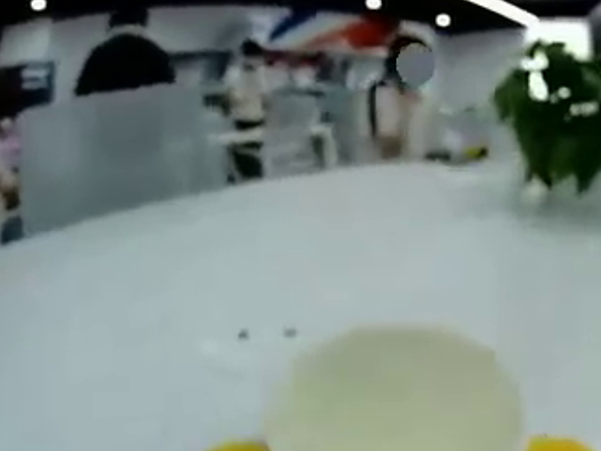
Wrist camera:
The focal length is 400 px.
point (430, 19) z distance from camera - 5997 mm.
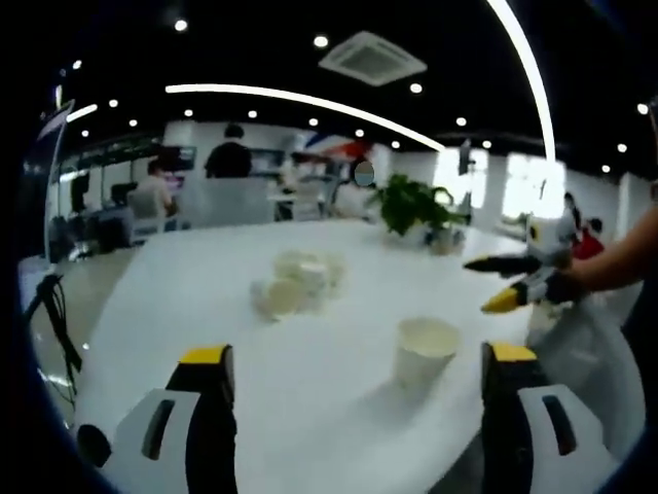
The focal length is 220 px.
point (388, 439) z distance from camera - 162 mm.
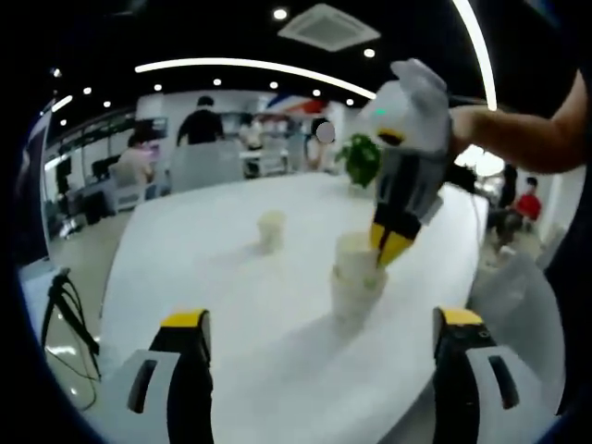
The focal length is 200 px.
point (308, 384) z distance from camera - 186 mm.
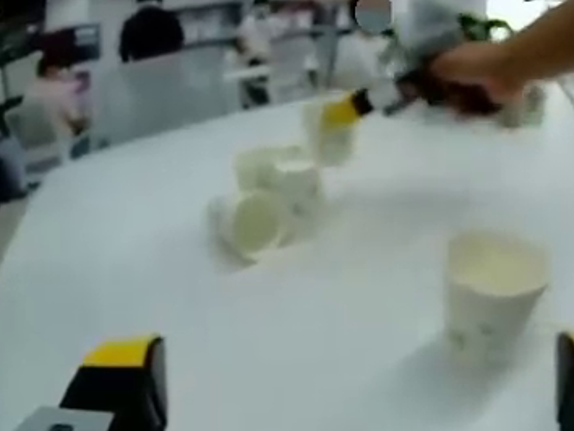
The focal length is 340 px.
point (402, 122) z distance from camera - 821 mm.
